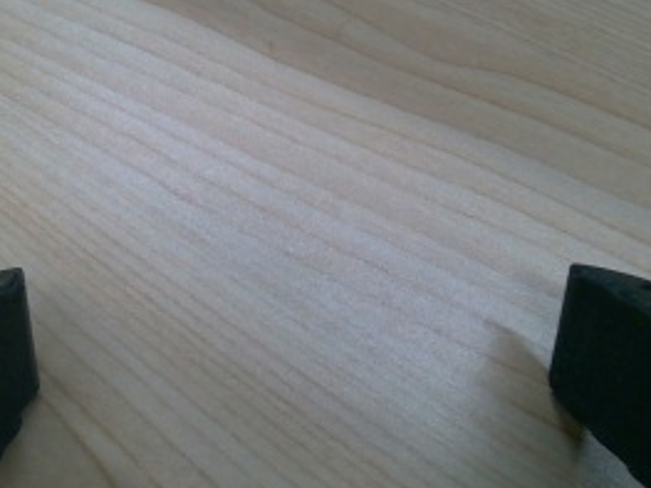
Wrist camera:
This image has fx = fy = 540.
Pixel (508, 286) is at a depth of 0.112 meters.
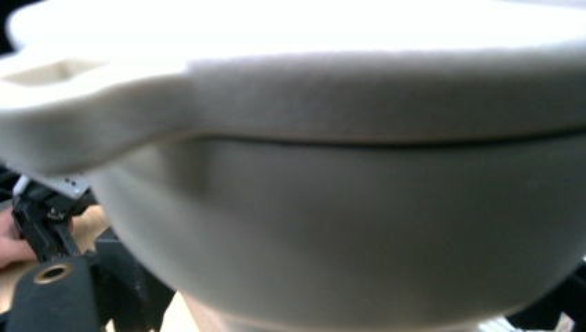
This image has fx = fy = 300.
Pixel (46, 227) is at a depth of 0.338 meters.
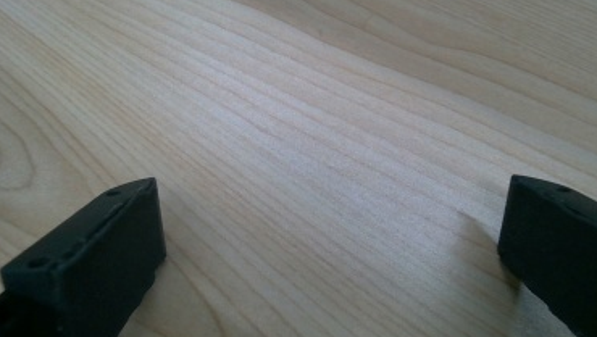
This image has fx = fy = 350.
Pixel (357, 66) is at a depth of 0.126 meters.
